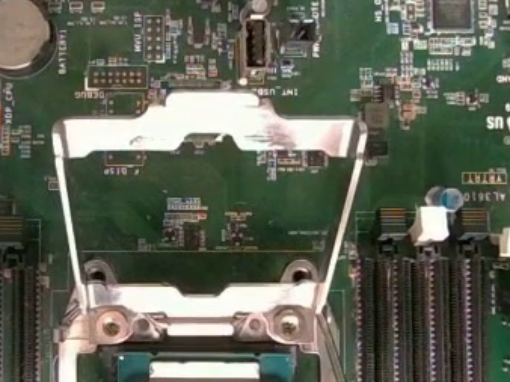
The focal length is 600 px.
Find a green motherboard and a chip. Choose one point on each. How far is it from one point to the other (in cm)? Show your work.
Green motherboard: at (492, 74), depth ≈ 16.7 cm
Chip: at (451, 6), depth ≈ 16.8 cm
Gap in the image plane ≈ 2.2 cm
Depth gap = 16.8 − 16.7 = 0.1 cm
Straight-line distance = √(gap in the image plane² + depth gap²) = √(2.2² + 0.1²) = 2.2 cm
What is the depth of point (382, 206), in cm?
16.5
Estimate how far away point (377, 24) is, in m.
0.168
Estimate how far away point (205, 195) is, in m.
0.165
